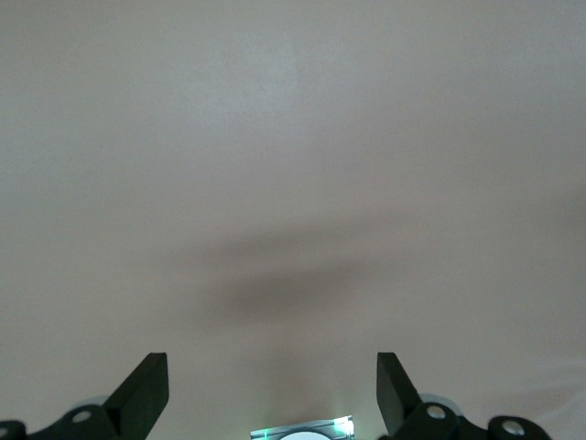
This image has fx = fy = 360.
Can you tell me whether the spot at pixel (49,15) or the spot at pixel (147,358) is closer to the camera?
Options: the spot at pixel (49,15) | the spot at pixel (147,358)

the spot at pixel (147,358)

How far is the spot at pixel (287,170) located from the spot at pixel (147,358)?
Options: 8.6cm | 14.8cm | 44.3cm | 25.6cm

44.3cm

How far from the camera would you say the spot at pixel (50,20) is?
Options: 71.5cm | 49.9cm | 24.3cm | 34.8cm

49.9cm

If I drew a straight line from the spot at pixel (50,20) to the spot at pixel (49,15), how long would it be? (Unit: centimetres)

0.7cm.

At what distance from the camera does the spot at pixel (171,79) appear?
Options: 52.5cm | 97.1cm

52.5cm

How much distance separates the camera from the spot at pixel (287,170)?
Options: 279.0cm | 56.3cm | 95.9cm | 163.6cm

56.3cm

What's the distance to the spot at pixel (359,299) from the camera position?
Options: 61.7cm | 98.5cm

61.7cm

